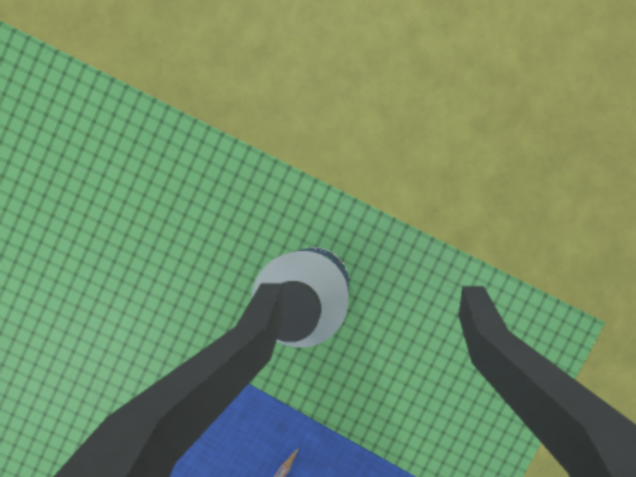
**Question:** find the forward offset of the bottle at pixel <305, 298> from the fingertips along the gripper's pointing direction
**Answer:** about 5.5 cm

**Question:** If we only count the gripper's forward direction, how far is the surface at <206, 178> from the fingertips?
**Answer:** about 21.2 cm

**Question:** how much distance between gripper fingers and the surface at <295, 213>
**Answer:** about 21.9 cm

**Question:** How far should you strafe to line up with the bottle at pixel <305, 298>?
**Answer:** 3.3 cm to the left

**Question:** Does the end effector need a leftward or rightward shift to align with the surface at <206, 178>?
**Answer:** left

